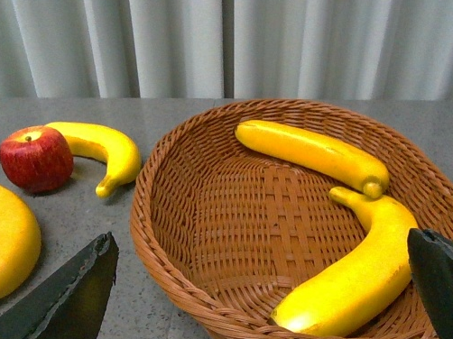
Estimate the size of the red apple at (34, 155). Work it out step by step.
Physical size ≈ 7.4 cm
Edges: (24, 128), (48, 190)
Size in the image = sqrt((48 - 24)^2 + (190 - 128)^2) = 66 px
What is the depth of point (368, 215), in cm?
30.7
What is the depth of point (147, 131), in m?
0.54
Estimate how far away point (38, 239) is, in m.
0.31
